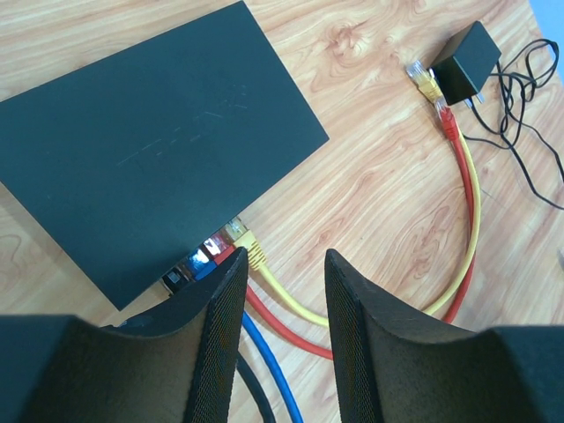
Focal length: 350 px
How far apart, point to point, are the point at (349,386) and the point at (371,111) (inches)? Tell me briefly.
~9.4 in
Find which of the point at (371,111) and the point at (502,172) lies farther from the camera. Answer in a sentence.
The point at (502,172) is deeper.
Find the depth of the point at (311,77). Answer in inches. Tell me briefly.
Roughly 10.1 in.
At what distance from the camera does the point at (370,69) appear (inches)? Tell me briefly.
11.4 in.
